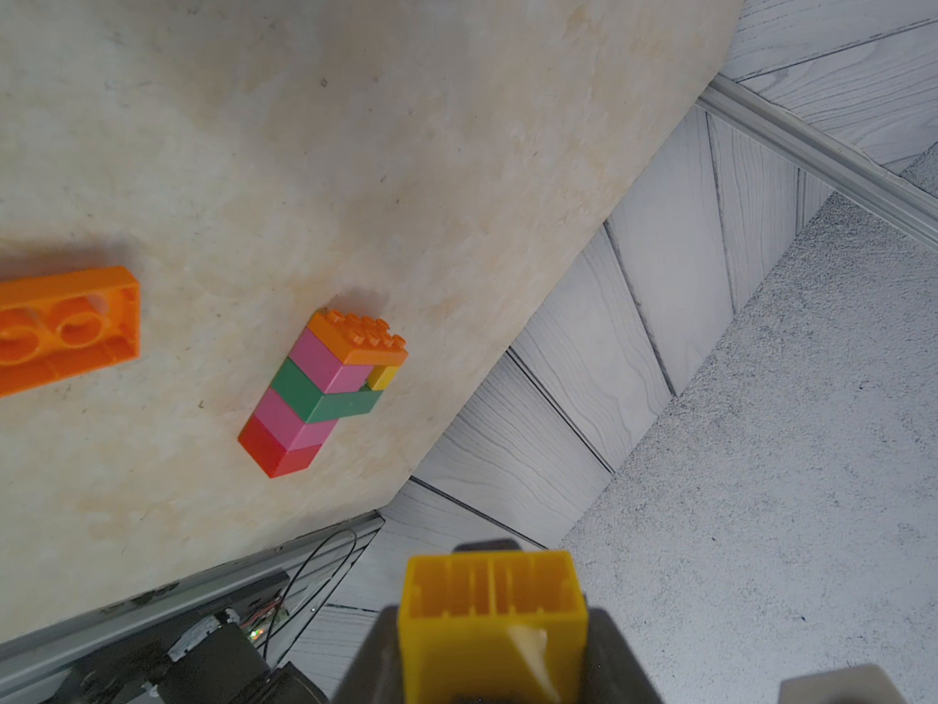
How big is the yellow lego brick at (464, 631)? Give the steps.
Actual span: about 3.2 cm
Edges: (399, 633), (587, 628)
Span in pixels = sqrt((587 - 399)^2 + (633 - 628)^2) = 188 px
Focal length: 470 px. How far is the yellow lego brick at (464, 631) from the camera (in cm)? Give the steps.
Distance from the camera = focal length * actual span / span in pixels = 470 * 3.2 / 188 = 8.0 cm
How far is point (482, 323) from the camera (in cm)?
51.3
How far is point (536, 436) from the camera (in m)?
0.663
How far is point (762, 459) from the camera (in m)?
0.624
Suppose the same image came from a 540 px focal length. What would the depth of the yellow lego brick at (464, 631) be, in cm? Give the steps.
Distance from the camera = focal length * actual span / span in pixels = 540 * 3.2 / 188 = 9.2 cm
